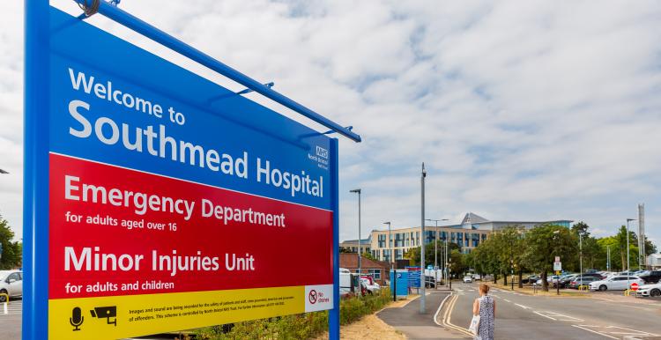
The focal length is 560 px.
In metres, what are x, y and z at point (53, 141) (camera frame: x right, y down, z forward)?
(-1.68, -0.17, 3.38)

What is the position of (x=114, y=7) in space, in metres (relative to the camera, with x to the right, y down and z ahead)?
(-1.46, -1.09, 3.76)

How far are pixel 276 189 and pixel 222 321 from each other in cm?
147

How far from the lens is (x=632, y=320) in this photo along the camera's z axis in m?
24.5

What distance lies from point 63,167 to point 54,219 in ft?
1.07

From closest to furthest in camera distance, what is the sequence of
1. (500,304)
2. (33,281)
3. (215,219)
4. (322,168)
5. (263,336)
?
(33,281), (215,219), (322,168), (263,336), (500,304)

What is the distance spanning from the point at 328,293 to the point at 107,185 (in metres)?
3.53

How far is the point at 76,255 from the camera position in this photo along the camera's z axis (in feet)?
11.3

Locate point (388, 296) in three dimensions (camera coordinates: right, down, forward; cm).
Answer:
(349, 765, 3375)

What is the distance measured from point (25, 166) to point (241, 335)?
339 inches

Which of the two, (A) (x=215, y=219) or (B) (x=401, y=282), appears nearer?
(A) (x=215, y=219)

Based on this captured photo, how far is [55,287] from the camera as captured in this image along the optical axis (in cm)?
331

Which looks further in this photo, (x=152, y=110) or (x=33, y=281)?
(x=152, y=110)

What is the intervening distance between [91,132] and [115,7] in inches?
34.2

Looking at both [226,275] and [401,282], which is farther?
[401,282]

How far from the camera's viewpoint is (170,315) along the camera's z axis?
4121mm

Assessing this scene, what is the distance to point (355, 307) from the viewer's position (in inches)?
797

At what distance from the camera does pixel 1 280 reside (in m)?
30.4

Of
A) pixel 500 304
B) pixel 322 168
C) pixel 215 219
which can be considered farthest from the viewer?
pixel 500 304

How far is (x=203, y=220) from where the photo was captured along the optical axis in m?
4.55

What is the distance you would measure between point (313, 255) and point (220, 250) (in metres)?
1.74

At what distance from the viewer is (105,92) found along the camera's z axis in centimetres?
380

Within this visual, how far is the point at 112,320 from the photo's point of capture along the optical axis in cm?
366
